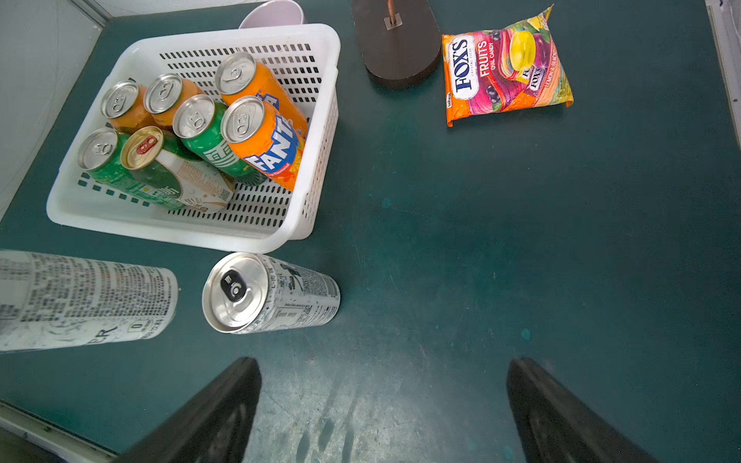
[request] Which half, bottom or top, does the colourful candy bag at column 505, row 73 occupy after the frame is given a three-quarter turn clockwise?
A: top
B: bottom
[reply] A
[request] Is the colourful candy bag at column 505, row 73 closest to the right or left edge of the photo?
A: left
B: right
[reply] B
